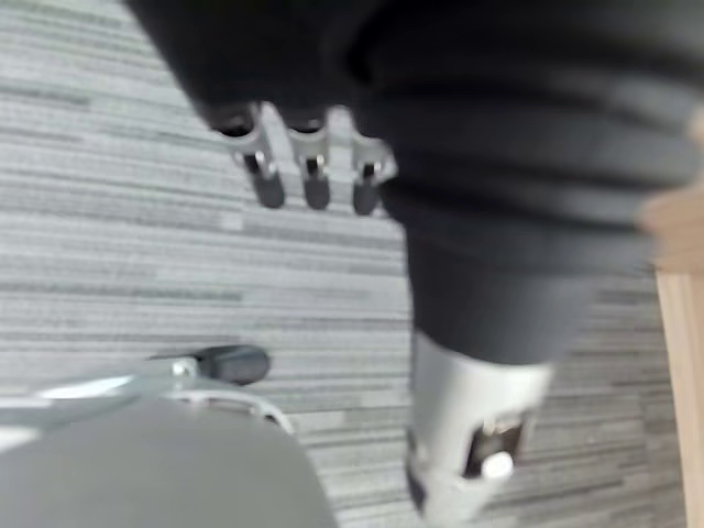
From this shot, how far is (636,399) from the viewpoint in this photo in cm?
85.2

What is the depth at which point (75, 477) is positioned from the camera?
4.43 inches

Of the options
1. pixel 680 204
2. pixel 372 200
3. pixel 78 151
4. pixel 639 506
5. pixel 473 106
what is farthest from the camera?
pixel 639 506

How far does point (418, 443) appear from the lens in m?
0.091

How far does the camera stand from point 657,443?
85.3 centimetres

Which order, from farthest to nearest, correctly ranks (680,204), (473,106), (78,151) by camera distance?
(680,204), (78,151), (473,106)

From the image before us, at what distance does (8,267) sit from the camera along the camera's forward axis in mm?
522

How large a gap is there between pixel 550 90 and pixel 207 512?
16.5cm

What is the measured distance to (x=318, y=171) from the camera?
151 millimetres

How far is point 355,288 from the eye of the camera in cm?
68.4

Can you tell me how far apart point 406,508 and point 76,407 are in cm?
67.3

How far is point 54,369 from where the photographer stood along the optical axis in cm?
52.1

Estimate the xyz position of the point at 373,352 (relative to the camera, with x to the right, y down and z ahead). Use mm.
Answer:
(24, 163, 676)

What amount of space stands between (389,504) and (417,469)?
0.665 m

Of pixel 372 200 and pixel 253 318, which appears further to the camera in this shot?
pixel 253 318

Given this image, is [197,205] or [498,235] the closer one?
[498,235]

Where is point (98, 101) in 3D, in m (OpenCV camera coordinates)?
(-0.473, -0.306, 0.598)

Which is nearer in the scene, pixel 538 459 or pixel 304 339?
pixel 304 339

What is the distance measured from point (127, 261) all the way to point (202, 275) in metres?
0.122

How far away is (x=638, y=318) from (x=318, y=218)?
0.892 m

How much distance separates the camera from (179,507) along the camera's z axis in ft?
0.404

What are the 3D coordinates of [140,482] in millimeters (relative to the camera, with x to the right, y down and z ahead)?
(-83, 78, 124)

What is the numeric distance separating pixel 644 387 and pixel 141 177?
4.113 ft
